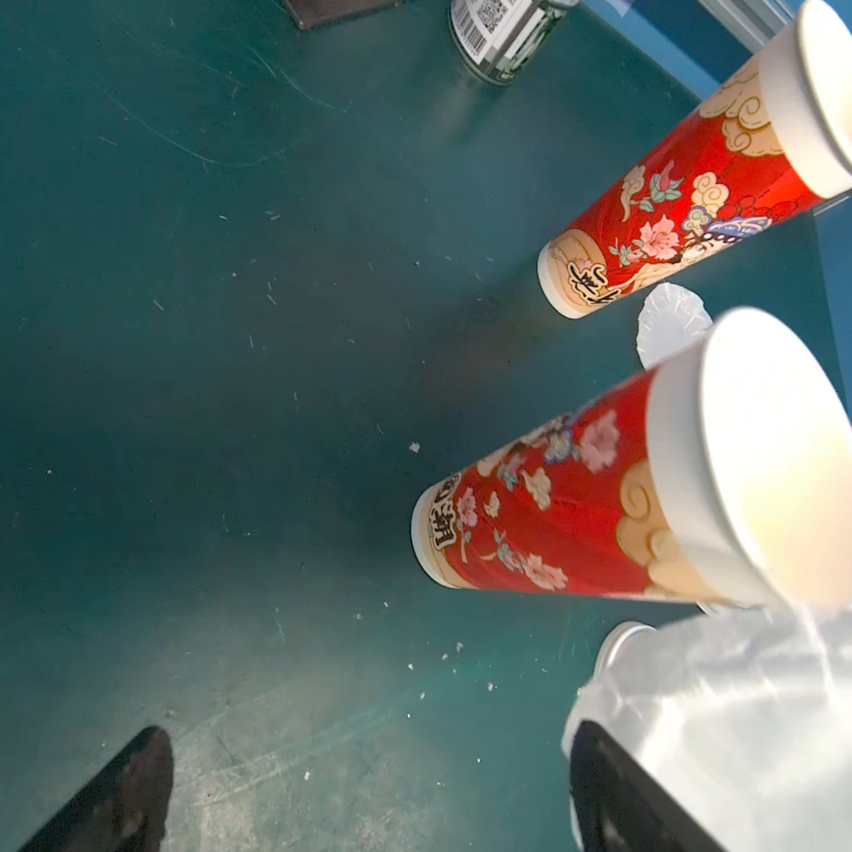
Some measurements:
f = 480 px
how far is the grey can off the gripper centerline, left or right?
For the grey can: 9.4 cm right.
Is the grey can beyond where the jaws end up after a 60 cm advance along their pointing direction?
No
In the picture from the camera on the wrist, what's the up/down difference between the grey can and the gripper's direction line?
Nudge it 19.1 cm up.
